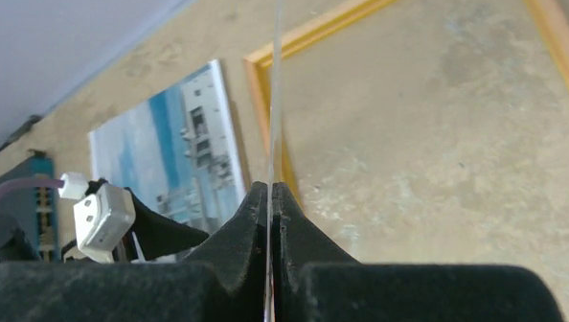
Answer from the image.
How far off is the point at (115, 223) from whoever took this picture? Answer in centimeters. Approximately 33.3 cm.
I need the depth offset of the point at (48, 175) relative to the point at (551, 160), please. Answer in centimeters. Around 36.5 cm deeper.
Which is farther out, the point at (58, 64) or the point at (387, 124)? The point at (58, 64) is further away.
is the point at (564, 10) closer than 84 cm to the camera Yes
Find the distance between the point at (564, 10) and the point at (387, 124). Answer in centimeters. Best guess: 19.6 cm.
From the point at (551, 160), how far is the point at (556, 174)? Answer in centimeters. It's about 1.4 cm.
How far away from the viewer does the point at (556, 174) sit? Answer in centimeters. 38.0 cm, roughly.
